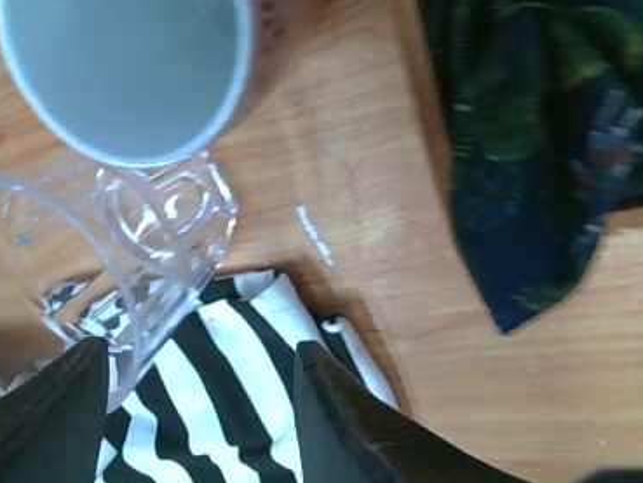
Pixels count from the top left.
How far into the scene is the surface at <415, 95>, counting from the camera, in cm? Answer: 17.9 centimetres.
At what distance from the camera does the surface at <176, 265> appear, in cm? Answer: 27.6 centimetres.
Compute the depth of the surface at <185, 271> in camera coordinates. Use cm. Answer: 27.5 centimetres.
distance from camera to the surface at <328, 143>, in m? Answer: 0.242 metres.
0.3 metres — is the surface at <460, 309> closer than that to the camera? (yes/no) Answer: Yes.
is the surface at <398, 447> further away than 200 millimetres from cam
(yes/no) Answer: No.
